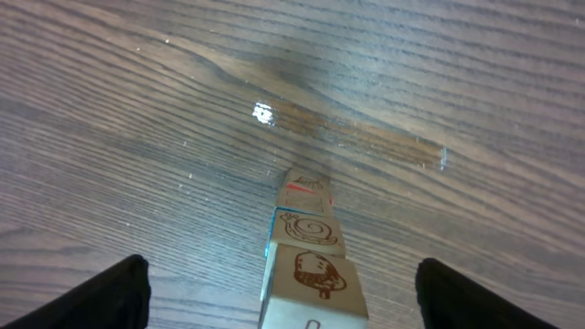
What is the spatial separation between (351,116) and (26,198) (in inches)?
9.43

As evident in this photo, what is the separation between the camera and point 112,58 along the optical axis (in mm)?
188

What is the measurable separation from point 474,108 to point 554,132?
5.5 cm

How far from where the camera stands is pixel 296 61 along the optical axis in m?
0.186

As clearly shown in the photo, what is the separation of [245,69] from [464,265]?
20.7 cm

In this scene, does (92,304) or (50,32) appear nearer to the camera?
(92,304)

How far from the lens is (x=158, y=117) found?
196mm

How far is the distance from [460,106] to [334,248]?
136 mm

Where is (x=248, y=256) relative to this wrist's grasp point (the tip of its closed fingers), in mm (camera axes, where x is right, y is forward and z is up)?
(-31, 124, -34)

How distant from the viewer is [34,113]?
19.8 centimetres

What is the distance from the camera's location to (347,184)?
203 millimetres

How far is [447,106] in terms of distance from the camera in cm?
18.9

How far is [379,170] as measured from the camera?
0.200m

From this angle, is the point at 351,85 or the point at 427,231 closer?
the point at 351,85

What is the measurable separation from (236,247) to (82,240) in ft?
0.381

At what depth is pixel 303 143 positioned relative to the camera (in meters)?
0.198

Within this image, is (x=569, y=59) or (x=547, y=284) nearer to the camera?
(x=569, y=59)

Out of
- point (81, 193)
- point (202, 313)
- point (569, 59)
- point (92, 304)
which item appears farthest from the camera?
point (202, 313)

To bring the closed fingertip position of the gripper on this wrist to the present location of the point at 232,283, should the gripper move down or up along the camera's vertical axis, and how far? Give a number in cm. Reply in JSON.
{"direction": "down", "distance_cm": 5.7}

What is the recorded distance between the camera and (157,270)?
0.737ft

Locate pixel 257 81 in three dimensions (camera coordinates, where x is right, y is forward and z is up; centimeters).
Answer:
(-2.1, 18.9, 5.2)

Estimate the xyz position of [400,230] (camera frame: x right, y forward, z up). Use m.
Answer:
(0.079, 0.210, -0.048)

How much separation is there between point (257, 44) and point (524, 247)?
0.761ft

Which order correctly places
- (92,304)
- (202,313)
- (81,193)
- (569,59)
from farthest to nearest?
(202,313)
(81,193)
(569,59)
(92,304)

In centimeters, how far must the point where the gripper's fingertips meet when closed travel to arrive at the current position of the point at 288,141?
11.4

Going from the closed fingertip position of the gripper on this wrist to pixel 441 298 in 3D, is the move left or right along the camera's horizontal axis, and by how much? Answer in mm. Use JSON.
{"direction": "right", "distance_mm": 41}

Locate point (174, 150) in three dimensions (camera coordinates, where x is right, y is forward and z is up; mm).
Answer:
(-79, 202, 9)
